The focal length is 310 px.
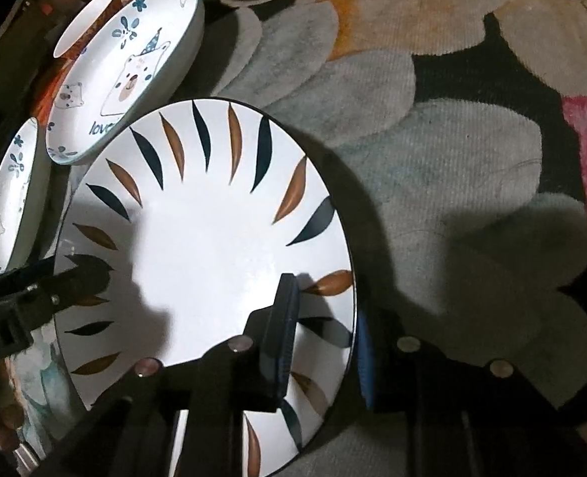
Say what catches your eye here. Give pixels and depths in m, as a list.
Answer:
- leaf-patterned plate [205, 245]: 0.157 m
- floral cloth [451, 154]: 0.125 m

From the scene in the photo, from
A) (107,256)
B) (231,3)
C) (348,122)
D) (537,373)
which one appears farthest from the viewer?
(231,3)

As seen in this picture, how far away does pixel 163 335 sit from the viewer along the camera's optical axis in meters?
0.16

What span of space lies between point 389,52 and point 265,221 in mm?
117

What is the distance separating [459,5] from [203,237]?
21.7 cm

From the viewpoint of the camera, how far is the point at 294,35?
0.17m

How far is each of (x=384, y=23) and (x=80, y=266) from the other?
0.25m

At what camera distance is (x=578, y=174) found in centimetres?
9.9

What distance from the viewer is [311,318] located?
11.9 centimetres

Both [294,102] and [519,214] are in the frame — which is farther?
[294,102]

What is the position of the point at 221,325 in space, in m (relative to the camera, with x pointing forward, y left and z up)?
(0.146, 0.036, -0.043)

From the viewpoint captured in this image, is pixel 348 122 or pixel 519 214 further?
pixel 348 122

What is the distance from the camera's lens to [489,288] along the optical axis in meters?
0.11

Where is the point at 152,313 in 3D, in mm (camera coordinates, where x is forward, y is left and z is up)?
(164, 83, -45)

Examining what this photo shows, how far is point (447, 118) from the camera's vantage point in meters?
0.13

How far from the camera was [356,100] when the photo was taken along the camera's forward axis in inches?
5.76

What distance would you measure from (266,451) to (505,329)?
0.11m

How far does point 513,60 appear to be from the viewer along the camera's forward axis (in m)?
0.12
